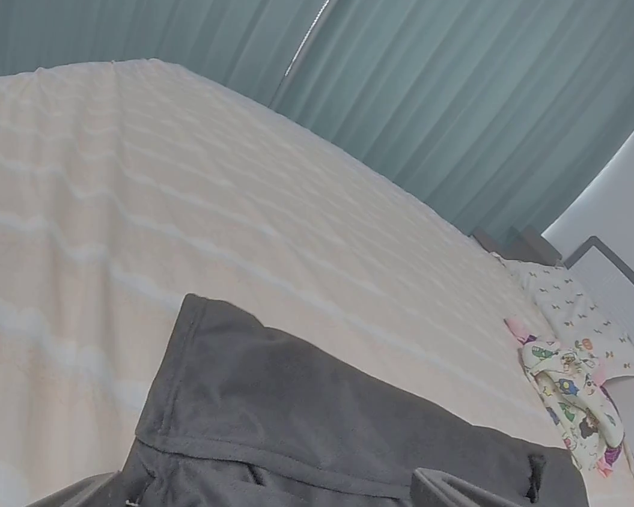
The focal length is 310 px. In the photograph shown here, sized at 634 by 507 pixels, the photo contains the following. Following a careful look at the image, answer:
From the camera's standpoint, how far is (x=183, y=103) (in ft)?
2.011

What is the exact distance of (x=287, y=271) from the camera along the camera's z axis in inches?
11.97

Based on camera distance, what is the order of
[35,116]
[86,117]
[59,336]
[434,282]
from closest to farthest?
[59,336]
[35,116]
[86,117]
[434,282]

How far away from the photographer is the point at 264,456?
5.22 inches

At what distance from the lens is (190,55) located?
1.297m

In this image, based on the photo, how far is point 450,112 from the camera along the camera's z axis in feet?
4.784

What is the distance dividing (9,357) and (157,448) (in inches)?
3.60

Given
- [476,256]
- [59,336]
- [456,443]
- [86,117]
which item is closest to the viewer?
[59,336]

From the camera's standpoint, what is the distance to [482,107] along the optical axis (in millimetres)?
1437

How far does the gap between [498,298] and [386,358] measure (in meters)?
0.726

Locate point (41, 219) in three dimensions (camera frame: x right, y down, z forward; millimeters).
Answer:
(-198, -36, 179)

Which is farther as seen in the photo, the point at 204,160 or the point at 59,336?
the point at 204,160

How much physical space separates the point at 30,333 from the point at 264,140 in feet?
2.059

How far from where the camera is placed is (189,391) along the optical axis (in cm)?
14.2

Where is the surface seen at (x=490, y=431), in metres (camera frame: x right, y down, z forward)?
(0.193, 0.177, 0.280)

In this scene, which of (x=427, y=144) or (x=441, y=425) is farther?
(x=427, y=144)

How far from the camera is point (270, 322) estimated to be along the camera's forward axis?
233 mm

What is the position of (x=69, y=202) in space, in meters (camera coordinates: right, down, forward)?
(-0.197, -0.052, 0.209)

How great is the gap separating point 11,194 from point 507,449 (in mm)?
524

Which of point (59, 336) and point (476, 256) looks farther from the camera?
point (476, 256)

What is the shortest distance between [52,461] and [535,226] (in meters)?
2.271

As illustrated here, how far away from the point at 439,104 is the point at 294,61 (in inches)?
26.93

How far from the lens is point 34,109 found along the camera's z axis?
29.3 cm
